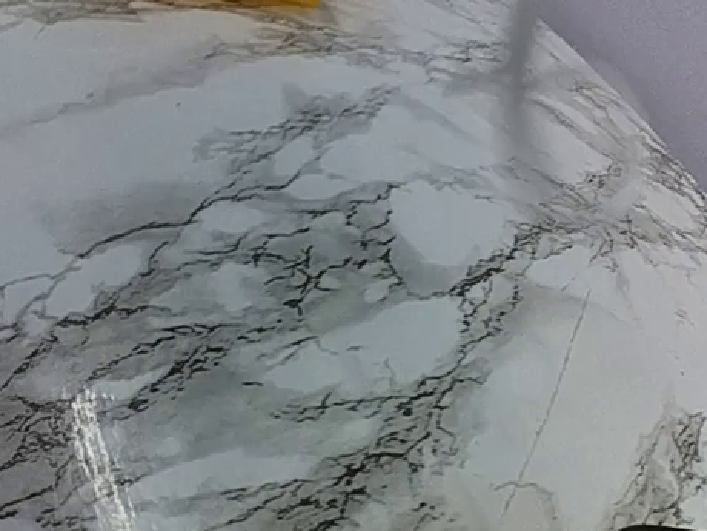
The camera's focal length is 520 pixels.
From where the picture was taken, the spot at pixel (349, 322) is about 153 mm away.
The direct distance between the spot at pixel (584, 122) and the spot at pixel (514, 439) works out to 305 mm.
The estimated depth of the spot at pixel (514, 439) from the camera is 149 mm.
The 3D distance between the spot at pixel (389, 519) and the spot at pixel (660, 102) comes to 567 mm.
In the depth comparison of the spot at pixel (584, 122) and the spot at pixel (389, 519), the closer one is the spot at pixel (389, 519).
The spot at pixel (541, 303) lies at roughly 197 mm from the camera.
